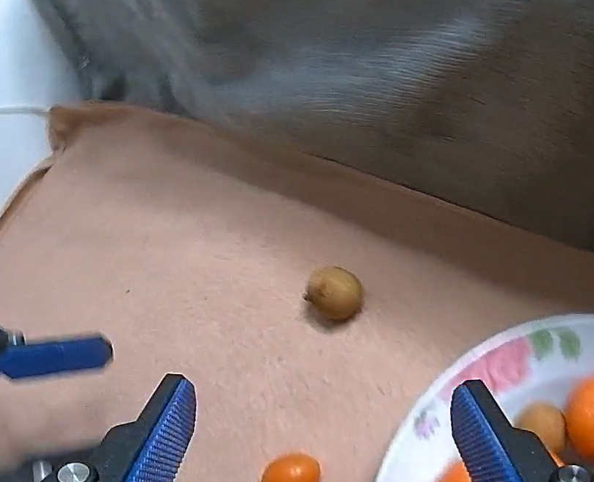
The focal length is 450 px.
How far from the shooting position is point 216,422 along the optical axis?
0.23 metres

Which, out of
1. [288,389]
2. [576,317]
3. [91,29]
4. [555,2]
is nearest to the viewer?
[555,2]

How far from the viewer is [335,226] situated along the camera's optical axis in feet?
0.88

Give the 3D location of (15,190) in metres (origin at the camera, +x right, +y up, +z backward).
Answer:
(-0.283, 0.055, -0.391)

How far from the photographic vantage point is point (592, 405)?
0.14m

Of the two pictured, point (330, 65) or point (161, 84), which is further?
point (161, 84)

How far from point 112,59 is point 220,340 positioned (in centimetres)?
26.1

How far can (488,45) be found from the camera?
0.14 meters

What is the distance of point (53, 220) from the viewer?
0.36m

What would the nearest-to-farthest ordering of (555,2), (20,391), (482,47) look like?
(555,2) < (482,47) < (20,391)

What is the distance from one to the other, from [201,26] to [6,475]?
22.5 cm

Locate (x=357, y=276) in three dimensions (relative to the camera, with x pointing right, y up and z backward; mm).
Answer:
(33, -19, -246)

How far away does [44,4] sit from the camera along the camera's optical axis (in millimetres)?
334

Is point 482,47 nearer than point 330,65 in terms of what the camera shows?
Yes

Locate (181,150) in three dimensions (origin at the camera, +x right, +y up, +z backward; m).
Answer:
(-0.091, 0.072, -0.347)

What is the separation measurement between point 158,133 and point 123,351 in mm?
183

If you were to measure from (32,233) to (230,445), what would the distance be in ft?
0.90

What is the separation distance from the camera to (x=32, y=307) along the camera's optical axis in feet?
1.03

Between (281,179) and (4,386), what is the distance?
263 millimetres

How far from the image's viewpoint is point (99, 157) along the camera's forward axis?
15.06 inches

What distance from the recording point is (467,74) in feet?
0.49

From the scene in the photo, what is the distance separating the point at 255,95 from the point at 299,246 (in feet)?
0.30

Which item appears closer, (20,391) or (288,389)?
(288,389)
